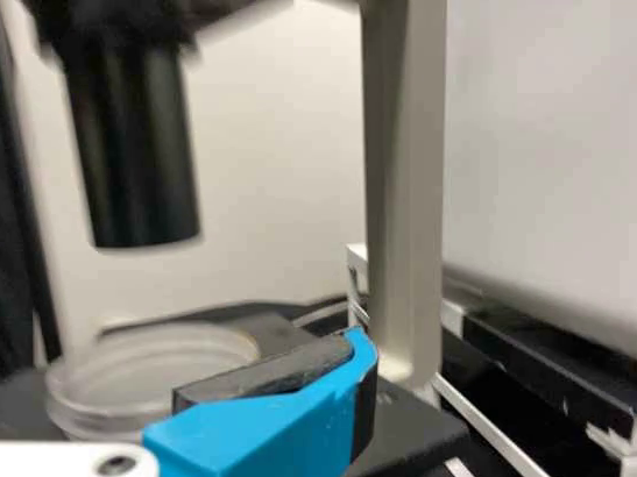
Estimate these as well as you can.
Physically, the black cylinder at (126, 93) is about 65 mm in length.
The scene depth at the black cylinder at (126, 93) is 171 mm.
